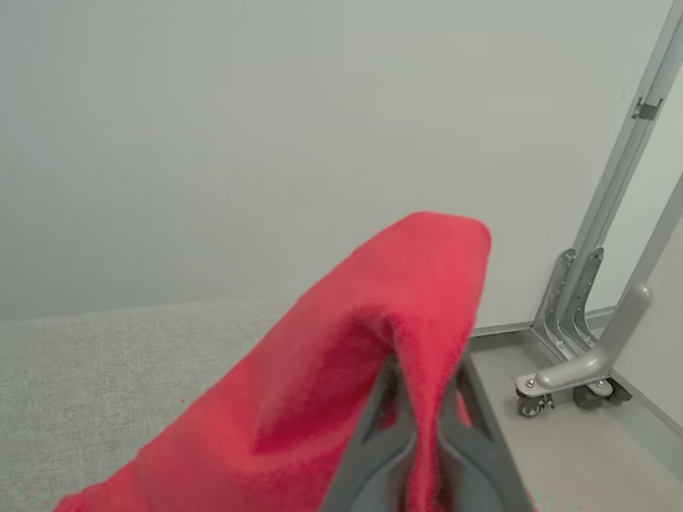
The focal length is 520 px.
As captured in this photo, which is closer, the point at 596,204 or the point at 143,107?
the point at 143,107

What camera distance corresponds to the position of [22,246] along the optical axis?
0.56 meters

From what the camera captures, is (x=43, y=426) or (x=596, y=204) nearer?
(x=43, y=426)

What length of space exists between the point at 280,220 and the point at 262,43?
199mm

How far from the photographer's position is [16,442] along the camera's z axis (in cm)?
27.5

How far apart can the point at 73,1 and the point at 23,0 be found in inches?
1.40

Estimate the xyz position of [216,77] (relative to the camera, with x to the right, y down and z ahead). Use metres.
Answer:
(-0.118, -0.170, 0.522)

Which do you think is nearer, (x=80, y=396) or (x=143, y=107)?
(x=80, y=396)

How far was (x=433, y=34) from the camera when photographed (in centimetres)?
55.2

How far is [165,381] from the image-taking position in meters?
0.33

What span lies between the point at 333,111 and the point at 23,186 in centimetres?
30.5

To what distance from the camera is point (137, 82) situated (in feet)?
1.66

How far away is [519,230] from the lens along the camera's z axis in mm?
757

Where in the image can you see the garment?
(252, 485)

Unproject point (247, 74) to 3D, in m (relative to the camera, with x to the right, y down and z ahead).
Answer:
(-0.090, -0.176, 0.528)

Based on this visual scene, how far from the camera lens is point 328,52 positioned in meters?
0.54

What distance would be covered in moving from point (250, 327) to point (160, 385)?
0.08 m

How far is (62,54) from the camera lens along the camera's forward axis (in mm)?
476
